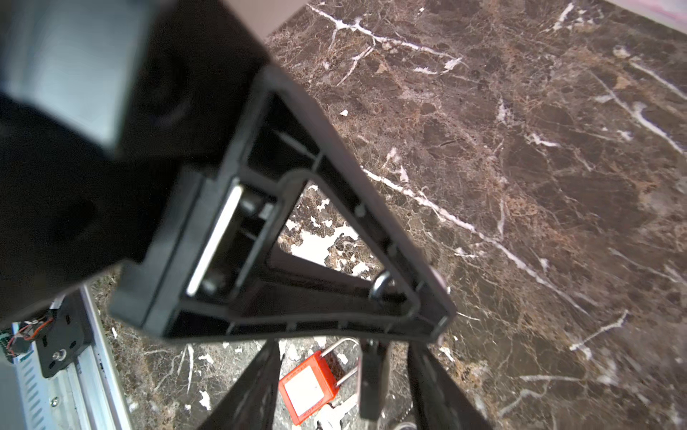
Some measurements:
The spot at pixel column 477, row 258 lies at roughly 236mm from the camera.
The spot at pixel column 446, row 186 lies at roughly 261mm from the camera.
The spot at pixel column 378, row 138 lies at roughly 294mm from the camera.
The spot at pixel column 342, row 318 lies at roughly 70mm from the camera.
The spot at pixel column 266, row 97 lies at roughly 43mm from the camera.
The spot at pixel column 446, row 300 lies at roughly 72mm from the camera.
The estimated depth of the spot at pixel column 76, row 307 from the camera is 327mm.
